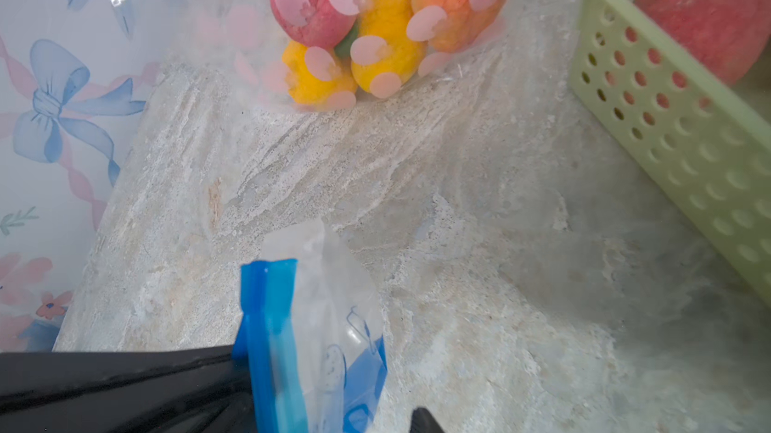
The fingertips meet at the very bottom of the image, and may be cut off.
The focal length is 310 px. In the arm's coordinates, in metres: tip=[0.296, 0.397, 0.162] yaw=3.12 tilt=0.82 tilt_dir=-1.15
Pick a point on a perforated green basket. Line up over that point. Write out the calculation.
Perforated green basket: at (665, 84)
Spot straight below the gripper: (426, 375)
Error right in the image ~ 0.128 m
Error up in the image ~ 0.130 m
Image right, in the arm's axes = (cos(yaw), sin(yaw)) = (cos(3.12), sin(3.12)) = (-1.000, 0.022)
Image up, in the arm's axes = (-sin(yaw), cos(yaw)) = (-0.022, -1.000)
Move = error right * image right + error up * image up = 0.128 * (-1.000, 0.022) + 0.130 * (-0.022, -1.000) = (-0.131, -0.127) m
Target = tip + move = (0.296, 0.397) + (-0.131, -0.127) = (0.165, 0.270) m
Distance to move = sqrt((-0.131)**2 + (-0.127)**2) = 0.182 m
Lined up before the move (within 0.02 m)? 0.182 >= 0.02, so no
